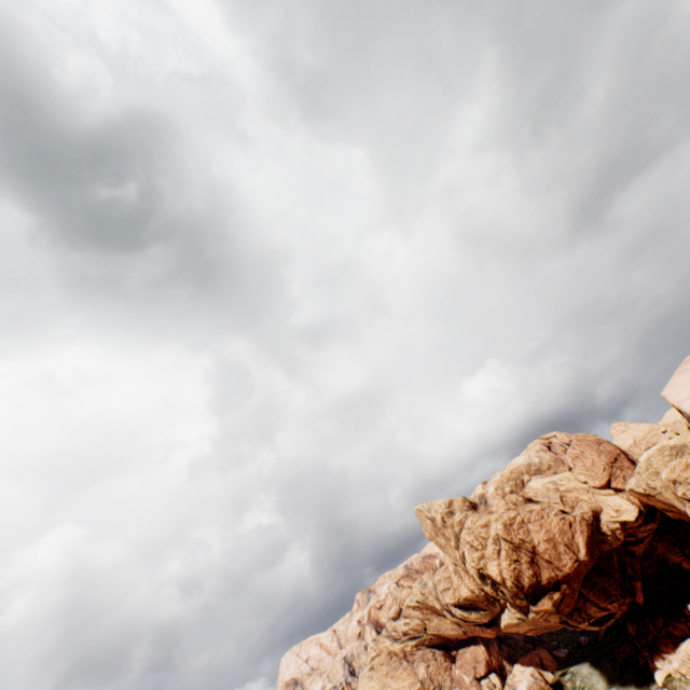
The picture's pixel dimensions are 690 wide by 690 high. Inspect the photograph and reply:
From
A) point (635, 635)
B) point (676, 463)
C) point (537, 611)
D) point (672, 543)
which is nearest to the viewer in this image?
point (676, 463)

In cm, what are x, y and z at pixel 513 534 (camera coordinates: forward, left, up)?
(6306, -3084, -3459)

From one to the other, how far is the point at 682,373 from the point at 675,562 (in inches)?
3733

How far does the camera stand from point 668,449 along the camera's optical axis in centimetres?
5691

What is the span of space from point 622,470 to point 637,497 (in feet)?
22.4

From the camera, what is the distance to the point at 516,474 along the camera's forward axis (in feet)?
259

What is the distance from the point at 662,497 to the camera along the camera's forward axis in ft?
180

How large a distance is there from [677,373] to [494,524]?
72532 mm

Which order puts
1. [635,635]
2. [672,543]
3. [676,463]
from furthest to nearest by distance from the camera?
[672,543], [635,635], [676,463]

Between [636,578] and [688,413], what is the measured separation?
84.8m

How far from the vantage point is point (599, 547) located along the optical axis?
211 ft

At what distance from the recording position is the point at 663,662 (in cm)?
6022

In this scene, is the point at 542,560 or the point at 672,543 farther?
the point at 672,543

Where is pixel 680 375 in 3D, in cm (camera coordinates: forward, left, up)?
(785, -764, -70)

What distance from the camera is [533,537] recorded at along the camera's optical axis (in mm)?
62281

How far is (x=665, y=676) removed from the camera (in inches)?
2311

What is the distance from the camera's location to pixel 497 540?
65.2m

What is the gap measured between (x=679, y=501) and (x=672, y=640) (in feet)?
102

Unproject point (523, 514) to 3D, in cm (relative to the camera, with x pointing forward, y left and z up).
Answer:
(6612, -3420, -3255)

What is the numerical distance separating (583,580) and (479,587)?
860 inches

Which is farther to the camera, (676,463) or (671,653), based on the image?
(671,653)

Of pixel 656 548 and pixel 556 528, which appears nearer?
pixel 556 528

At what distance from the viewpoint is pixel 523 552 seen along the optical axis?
6178 centimetres
